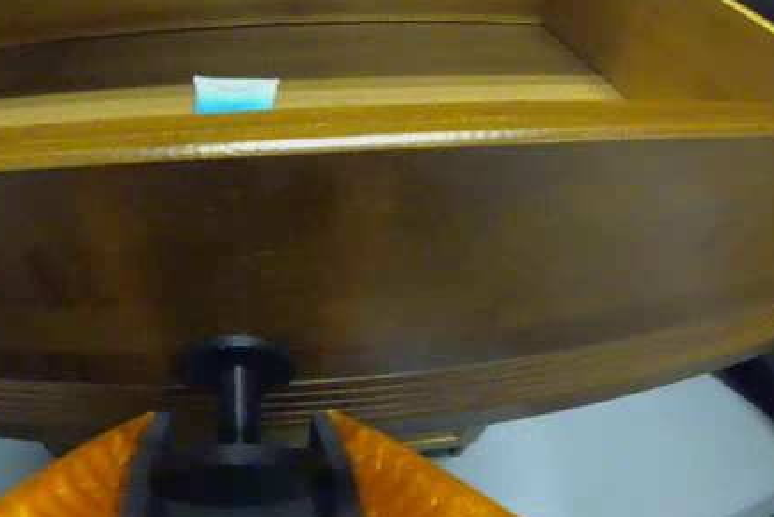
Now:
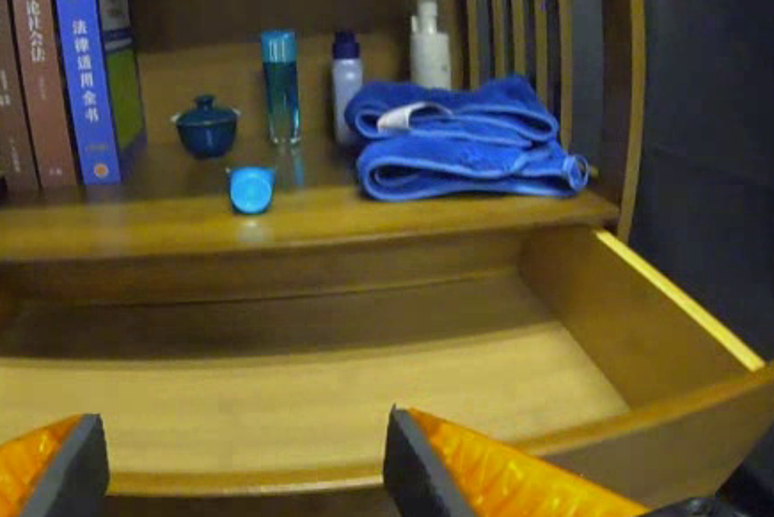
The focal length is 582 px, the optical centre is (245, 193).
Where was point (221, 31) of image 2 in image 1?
out of view
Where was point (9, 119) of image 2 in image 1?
out of view
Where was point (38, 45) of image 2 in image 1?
out of view
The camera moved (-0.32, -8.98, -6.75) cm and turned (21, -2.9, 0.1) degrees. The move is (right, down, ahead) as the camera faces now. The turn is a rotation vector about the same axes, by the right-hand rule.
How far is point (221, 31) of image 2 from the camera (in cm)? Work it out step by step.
In image 1: out of view, so can't triangulate
Depth by eye: about 66.9 cm
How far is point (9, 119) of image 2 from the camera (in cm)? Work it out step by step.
In image 1: out of view, so can't triangulate
Depth by eye: about 52.8 cm
